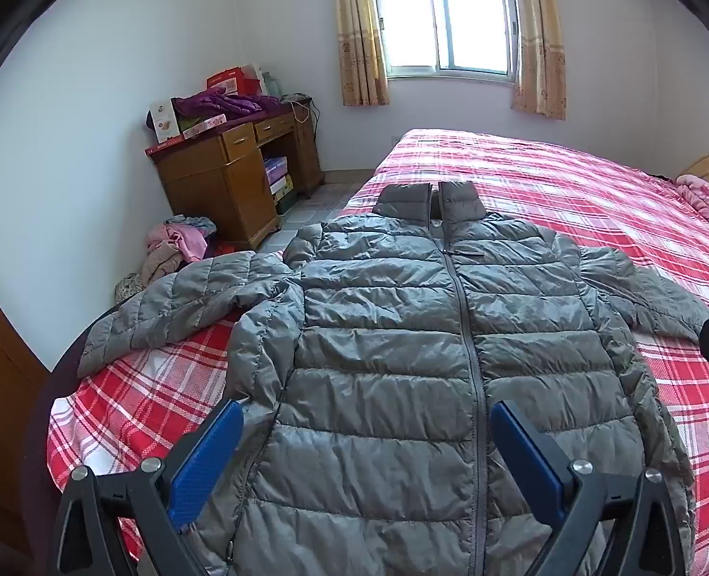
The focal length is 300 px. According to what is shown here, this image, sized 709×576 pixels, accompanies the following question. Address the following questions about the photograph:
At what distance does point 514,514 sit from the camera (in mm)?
163

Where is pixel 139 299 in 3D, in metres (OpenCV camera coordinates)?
(-0.338, 0.009, 0.384)

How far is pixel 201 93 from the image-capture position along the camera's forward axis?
1.27 metres

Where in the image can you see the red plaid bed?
(604, 210)

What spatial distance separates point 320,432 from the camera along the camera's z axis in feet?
0.76

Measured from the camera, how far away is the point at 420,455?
21.3 centimetres

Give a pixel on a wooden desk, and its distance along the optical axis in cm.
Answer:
[227,181], 135.9 cm

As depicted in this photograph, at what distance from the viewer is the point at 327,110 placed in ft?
6.58

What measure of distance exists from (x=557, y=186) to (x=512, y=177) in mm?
138

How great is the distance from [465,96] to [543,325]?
6.780 feet

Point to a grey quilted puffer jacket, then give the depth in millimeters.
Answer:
[401,351], 283 millimeters

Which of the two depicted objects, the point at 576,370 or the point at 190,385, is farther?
the point at 190,385

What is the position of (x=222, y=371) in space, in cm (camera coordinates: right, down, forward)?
(-14.3, 8.7, 29.2)

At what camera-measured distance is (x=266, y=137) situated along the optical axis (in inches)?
61.76

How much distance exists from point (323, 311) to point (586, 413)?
0.30 metres

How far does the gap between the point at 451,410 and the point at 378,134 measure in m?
2.23

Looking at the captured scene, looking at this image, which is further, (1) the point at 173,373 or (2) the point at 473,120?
(2) the point at 473,120

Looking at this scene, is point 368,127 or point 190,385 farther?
point 368,127

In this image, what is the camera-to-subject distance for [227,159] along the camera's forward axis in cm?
129.9

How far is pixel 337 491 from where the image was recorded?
0.19m
